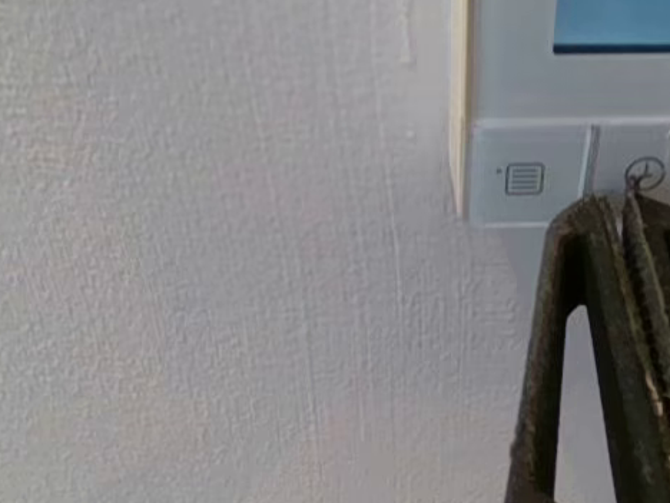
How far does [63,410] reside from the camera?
6.64 inches

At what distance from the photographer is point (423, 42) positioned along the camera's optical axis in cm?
12.7

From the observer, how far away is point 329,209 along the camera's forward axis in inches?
5.66

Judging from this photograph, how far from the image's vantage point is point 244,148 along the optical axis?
138mm

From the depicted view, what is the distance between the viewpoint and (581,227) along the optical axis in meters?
0.116

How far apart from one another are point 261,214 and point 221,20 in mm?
31

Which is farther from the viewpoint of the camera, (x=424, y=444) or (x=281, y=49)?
(x=424, y=444)

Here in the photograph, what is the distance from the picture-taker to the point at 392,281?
152 millimetres

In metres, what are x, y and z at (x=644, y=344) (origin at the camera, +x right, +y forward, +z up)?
(0.035, 0.099, -0.010)

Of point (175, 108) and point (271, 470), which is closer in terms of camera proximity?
point (175, 108)

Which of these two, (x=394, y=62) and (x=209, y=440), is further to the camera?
(x=209, y=440)

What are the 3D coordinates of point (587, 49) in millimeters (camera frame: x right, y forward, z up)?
(31, 110, 25)

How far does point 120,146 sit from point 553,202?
6.2 centimetres

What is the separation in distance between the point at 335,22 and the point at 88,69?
0.034 metres

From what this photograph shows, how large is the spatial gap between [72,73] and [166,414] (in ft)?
0.214

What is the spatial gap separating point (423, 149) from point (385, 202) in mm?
11

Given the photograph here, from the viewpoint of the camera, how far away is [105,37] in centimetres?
12.9

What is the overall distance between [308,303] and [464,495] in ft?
0.189

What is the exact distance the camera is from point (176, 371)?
6.45 inches

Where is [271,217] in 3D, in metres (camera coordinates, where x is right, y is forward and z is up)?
(-0.009, 0.145, 0.005)

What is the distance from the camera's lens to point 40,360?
0.532 feet
